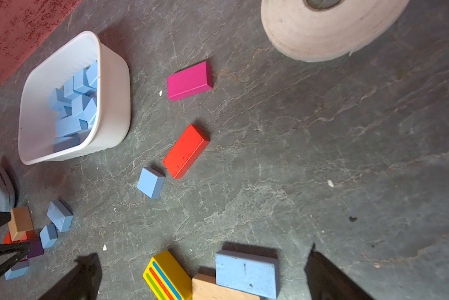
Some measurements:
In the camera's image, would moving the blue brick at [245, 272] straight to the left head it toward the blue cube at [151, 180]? Yes
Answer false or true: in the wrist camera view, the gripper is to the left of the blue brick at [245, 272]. True
